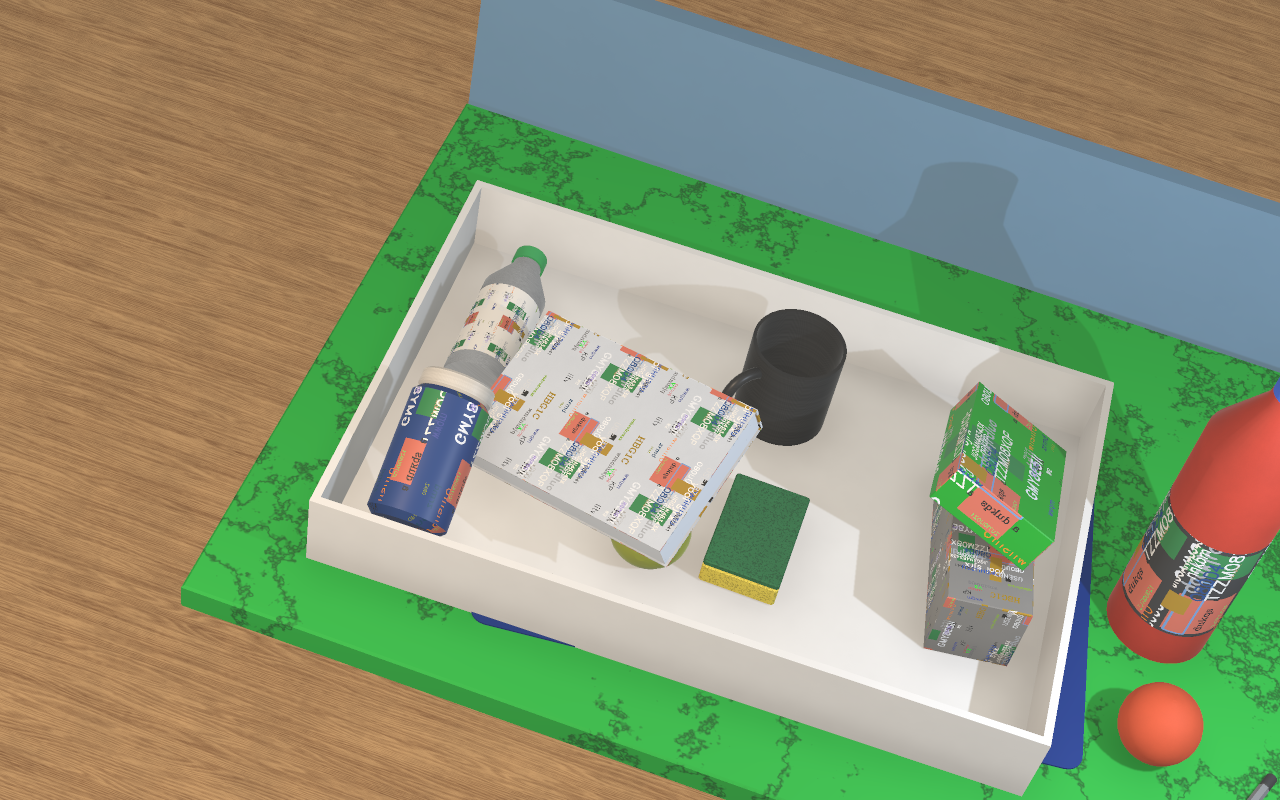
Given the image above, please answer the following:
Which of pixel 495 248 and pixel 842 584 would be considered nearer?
pixel 842 584

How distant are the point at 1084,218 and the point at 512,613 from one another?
71.6 cm

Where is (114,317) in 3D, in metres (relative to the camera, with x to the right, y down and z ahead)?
(-0.710, -0.111, 2.760)

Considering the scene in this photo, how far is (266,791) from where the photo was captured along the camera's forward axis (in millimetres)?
2333

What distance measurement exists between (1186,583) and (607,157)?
0.72 m

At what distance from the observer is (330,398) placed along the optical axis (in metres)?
1.76

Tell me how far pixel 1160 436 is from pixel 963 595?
0.36 m

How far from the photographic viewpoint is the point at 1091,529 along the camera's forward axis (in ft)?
5.89

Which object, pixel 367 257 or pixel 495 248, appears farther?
pixel 367 257

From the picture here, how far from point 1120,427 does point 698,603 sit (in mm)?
470

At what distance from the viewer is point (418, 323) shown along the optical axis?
5.786ft

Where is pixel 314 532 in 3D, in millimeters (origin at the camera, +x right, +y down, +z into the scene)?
(-258, 105, 1620)

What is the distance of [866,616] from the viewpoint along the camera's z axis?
1694 mm

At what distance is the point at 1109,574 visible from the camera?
1.77m

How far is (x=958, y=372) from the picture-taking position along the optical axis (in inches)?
72.85

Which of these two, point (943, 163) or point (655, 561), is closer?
point (655, 561)

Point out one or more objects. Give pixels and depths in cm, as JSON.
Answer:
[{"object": "jar", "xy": [432, 450], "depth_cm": 161.0}, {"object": "mug", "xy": [783, 393], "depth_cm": 175.2}]

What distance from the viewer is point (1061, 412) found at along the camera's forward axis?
1850mm
